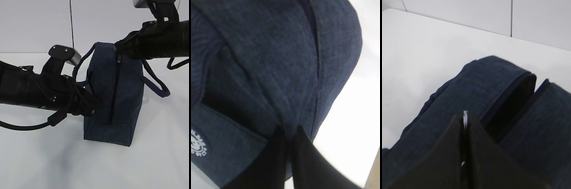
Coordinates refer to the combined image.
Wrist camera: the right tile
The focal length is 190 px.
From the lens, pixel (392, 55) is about 0.580 m away.
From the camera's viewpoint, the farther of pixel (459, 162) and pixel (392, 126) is pixel (392, 126).
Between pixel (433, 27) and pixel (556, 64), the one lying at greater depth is pixel (433, 27).
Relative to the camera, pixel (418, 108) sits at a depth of 0.436 m.
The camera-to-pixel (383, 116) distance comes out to 0.434 m.
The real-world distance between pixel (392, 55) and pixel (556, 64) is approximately 0.463 m.
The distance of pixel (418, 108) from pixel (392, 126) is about 0.066 m.
